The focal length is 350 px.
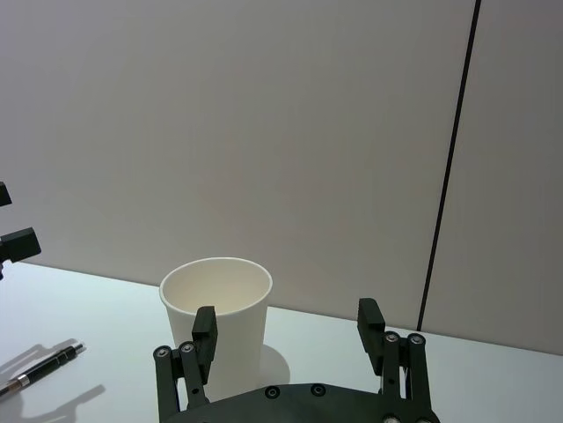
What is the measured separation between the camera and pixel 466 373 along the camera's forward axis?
1.095 feet

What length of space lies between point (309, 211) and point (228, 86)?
157 millimetres

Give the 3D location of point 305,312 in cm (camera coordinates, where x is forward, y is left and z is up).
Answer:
(42.9, -3.4, -12.5)

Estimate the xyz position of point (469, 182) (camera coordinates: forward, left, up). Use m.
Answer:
(0.323, -0.179, 0.027)

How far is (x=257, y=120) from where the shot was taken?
1.187 feet

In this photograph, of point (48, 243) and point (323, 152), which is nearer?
point (323, 152)

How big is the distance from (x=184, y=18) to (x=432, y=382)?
0.430m

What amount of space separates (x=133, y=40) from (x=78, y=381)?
0.354 m

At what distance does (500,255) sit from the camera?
0.337 metres

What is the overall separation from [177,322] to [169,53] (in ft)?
0.908

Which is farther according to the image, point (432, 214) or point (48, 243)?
point (48, 243)

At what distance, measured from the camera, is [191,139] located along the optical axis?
1.285ft

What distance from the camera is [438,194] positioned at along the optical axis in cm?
33.5

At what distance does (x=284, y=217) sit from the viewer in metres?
0.392

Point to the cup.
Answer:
(236, 348)

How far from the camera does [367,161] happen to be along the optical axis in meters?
0.344

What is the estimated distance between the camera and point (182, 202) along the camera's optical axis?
42.4 cm

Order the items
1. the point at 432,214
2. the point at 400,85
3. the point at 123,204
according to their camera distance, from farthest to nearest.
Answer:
the point at 123,204 > the point at 432,214 > the point at 400,85
